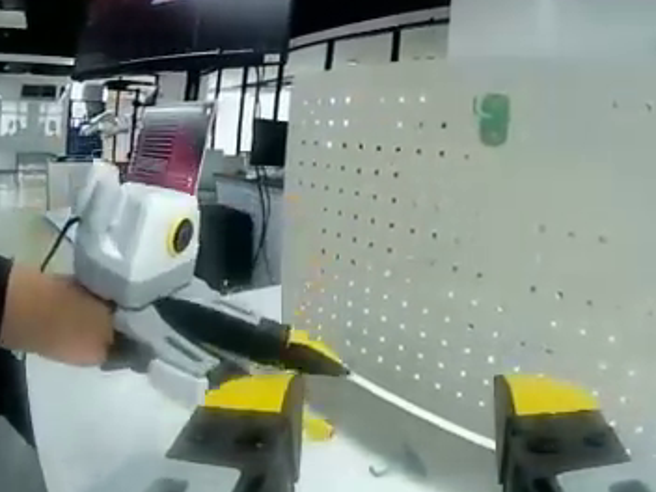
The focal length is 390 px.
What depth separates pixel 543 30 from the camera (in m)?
2.143

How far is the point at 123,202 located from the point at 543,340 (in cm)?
32.3

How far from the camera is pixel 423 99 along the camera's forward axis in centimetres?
34.4

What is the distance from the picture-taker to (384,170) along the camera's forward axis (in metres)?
0.393

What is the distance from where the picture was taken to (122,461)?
29.2 centimetres

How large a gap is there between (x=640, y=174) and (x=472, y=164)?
0.144 m

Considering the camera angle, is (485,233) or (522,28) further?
(522,28)

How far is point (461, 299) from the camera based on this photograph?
1.134ft

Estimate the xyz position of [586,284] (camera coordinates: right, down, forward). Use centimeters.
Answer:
(19.6, 3.6, 25.7)

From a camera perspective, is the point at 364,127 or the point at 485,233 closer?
the point at 485,233

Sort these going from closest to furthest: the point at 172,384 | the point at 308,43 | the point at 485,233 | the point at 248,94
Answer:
1. the point at 172,384
2. the point at 485,233
3. the point at 308,43
4. the point at 248,94

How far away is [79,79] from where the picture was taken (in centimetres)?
78.0

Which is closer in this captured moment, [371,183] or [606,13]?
[371,183]

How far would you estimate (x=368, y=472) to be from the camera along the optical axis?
12.54 inches

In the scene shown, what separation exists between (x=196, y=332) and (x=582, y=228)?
0.286 meters

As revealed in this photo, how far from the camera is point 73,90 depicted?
4.520 metres

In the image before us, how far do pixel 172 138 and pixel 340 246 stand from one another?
573 mm

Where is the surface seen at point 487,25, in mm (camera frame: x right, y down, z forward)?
(1152, -1635, 2419)

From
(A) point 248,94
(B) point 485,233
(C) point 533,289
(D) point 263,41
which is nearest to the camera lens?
(C) point 533,289

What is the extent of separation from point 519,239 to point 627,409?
0.179 meters

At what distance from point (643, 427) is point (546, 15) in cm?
291.4

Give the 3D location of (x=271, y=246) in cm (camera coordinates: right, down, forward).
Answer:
(-36.8, 1.1, 254.1)

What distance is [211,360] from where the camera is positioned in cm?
20.8
